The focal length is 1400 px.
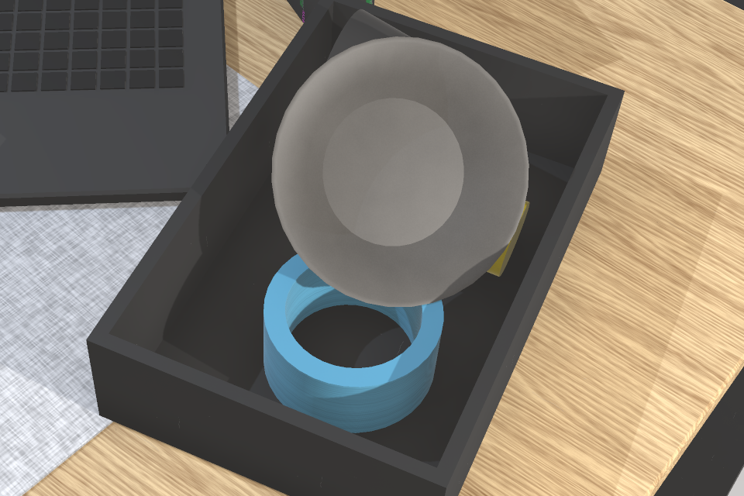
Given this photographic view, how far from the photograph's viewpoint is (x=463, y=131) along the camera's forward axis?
0.79m

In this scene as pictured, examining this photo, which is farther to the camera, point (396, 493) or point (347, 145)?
point (347, 145)

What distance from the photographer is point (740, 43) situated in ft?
3.28

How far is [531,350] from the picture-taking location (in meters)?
0.83

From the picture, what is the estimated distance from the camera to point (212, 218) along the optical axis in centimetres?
81.5

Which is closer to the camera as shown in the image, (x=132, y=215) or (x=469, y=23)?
(x=132, y=215)

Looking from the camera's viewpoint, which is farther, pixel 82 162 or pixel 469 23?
pixel 469 23

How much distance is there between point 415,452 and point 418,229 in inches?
4.93

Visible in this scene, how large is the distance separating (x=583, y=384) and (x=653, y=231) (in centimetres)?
12.9

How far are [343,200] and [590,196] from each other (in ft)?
0.65

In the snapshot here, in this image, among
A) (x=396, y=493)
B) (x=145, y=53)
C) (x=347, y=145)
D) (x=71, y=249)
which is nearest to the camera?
(x=396, y=493)

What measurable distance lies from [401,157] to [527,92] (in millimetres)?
133

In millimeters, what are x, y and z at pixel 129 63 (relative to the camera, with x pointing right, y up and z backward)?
(-162, 122, -930)

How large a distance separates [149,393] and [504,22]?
41.3cm

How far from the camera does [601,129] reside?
2.736 feet

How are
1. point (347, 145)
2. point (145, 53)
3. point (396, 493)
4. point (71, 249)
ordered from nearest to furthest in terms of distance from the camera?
point (396, 493) → point (347, 145) → point (71, 249) → point (145, 53)

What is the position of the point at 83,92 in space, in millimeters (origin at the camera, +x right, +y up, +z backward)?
(-188, 101, -912)

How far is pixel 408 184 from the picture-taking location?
2.579ft

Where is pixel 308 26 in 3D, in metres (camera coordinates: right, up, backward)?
(-0.039, 0.138, -0.872)

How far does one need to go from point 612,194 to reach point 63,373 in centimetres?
36.5

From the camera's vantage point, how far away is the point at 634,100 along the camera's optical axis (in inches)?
37.74

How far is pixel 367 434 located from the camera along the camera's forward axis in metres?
0.78

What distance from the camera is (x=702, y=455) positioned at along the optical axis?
4.779 ft
